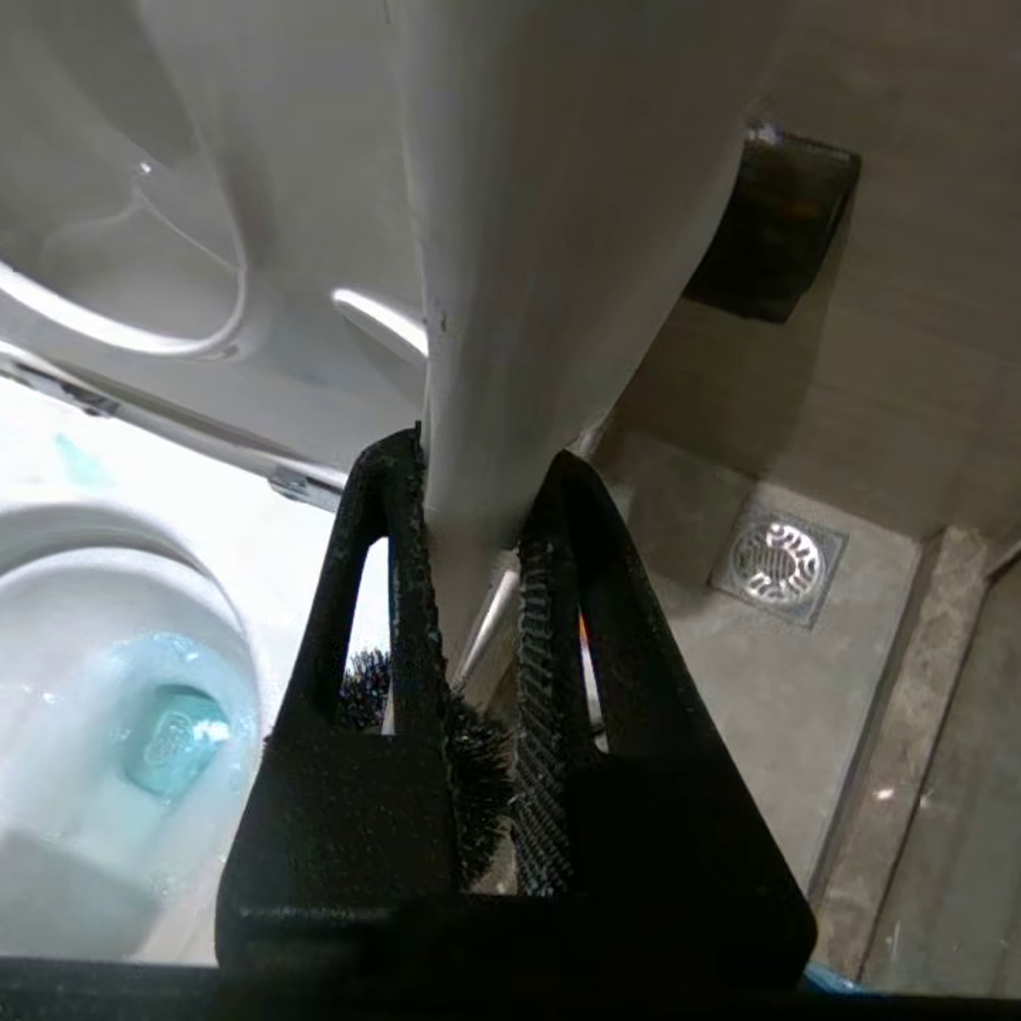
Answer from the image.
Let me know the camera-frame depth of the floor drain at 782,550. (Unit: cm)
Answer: Approximately 87.6 centimetres
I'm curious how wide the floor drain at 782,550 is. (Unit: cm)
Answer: Approximately 9.6 centimetres
